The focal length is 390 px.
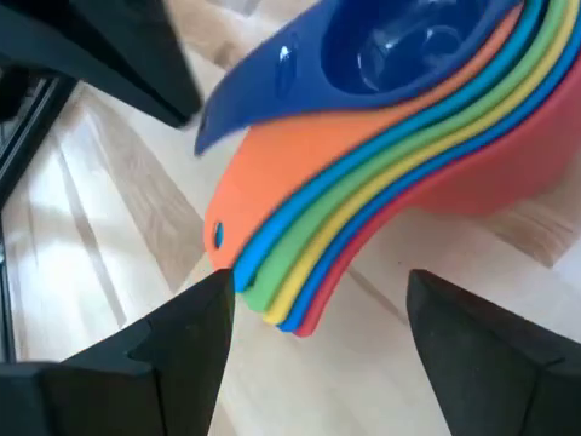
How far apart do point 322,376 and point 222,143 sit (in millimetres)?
168

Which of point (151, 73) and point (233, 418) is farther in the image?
point (233, 418)

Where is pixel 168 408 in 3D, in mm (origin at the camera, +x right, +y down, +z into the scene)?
(-19, 30, 61)

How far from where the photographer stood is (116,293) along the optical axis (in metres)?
0.29

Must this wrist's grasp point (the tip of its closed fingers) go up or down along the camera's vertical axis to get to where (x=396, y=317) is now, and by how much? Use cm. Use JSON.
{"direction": "down", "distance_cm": 2.0}

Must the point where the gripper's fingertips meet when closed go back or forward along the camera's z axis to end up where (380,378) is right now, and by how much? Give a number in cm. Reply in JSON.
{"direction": "forward", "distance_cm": 4.2}

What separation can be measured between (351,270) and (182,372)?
4.66 inches

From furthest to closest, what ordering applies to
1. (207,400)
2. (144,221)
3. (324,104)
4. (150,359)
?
(144,221) → (324,104) → (207,400) → (150,359)

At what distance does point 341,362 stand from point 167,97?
12.4 cm

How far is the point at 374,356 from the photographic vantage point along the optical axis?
0.510 feet

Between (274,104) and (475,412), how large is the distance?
3.95 inches

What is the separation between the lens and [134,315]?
0.27 meters

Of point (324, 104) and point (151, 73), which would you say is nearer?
point (324, 104)

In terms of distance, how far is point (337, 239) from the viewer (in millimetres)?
119

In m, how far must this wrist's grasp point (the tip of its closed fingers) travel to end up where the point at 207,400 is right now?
0.04

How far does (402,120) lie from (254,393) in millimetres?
142

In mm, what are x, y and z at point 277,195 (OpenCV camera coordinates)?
(-4, -7, 122)

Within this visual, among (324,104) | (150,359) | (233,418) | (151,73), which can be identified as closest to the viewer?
(150,359)

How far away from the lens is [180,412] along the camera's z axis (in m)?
0.07

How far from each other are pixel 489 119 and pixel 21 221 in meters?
0.54

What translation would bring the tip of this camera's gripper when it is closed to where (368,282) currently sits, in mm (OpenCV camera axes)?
(23, 8, 59)

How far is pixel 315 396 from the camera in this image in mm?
165

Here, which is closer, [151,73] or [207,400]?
[207,400]

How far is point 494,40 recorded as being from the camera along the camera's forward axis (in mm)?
98

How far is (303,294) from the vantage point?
0.415 ft

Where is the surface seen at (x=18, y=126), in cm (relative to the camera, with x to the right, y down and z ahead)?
(-38.2, -12.8, 54.7)

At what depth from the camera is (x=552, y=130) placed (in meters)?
0.11
